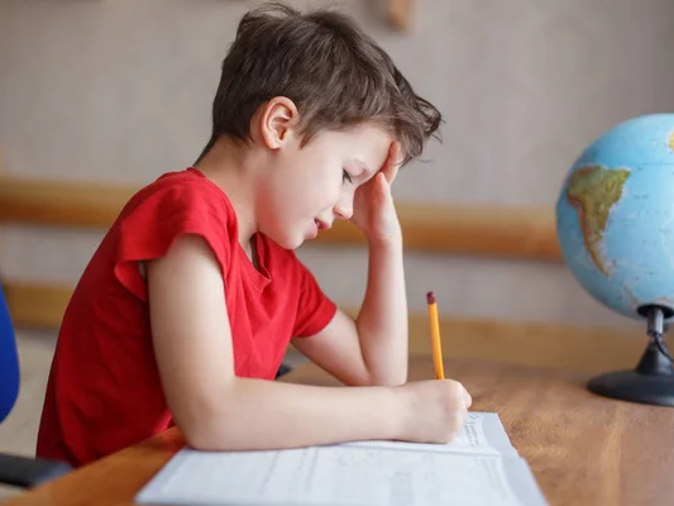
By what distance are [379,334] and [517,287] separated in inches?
30.6

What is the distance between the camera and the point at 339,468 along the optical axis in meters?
0.75

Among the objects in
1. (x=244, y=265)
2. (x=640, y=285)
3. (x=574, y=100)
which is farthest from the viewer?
(x=574, y=100)

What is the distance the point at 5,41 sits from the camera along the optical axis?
222cm

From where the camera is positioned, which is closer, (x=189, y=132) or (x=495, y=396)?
(x=495, y=396)

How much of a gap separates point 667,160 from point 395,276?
1.37 ft

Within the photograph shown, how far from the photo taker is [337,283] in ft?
6.83

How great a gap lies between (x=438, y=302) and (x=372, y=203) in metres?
0.78

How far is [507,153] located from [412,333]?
0.45 m

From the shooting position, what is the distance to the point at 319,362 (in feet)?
4.23

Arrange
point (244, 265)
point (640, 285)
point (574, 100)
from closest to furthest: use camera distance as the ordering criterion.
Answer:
point (244, 265) → point (640, 285) → point (574, 100)

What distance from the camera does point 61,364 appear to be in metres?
0.97

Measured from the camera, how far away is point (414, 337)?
2029 millimetres

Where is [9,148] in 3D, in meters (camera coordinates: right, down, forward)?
(-0.82, -0.26, 2.24)

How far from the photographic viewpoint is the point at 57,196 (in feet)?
7.14

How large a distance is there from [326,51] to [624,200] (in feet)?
1.66

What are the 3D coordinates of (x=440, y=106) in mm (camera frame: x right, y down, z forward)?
(230, -324, 1985)

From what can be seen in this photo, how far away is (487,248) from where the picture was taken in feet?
6.42

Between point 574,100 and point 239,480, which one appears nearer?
point 239,480

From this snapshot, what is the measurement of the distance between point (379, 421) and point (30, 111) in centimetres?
167

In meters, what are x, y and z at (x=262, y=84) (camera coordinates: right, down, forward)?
(-0.09, -0.20, 1.04)

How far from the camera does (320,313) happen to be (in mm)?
1259

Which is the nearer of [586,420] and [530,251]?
[586,420]
